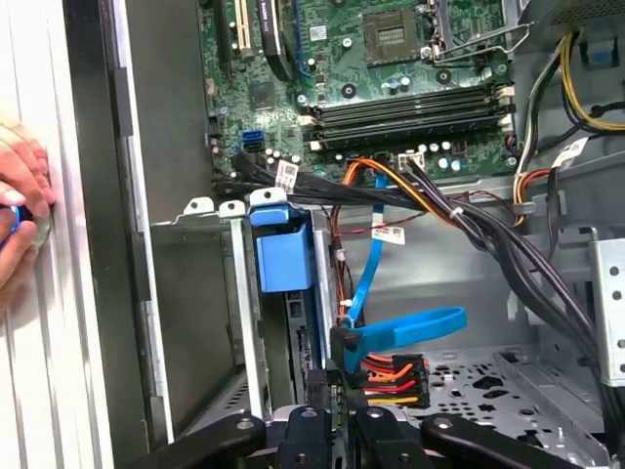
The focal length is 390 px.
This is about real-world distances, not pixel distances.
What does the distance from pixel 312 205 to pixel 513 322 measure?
7.55 inches

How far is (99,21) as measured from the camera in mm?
173

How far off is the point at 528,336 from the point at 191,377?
0.262 meters

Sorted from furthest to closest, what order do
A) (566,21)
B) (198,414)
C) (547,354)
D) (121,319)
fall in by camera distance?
(547,354)
(566,21)
(198,414)
(121,319)

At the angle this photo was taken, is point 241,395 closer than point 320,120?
Yes

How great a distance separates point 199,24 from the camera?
0.332 m

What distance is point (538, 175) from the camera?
0.892 ft

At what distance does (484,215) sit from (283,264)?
14.6cm

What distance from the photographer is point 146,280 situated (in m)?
0.178

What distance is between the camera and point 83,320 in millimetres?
369

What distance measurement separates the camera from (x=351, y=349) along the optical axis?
0.455 ft

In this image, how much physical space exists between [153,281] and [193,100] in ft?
0.573

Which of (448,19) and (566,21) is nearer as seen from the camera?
(566,21)

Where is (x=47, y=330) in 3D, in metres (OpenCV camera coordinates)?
(-0.257, 0.090, 0.375)

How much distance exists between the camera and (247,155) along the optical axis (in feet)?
0.900

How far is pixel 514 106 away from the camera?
28.2cm

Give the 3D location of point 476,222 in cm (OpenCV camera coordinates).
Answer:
(10.8, -1.1, 25.1)

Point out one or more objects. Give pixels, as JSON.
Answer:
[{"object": "blue flat data cable", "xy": [405, 325]}]
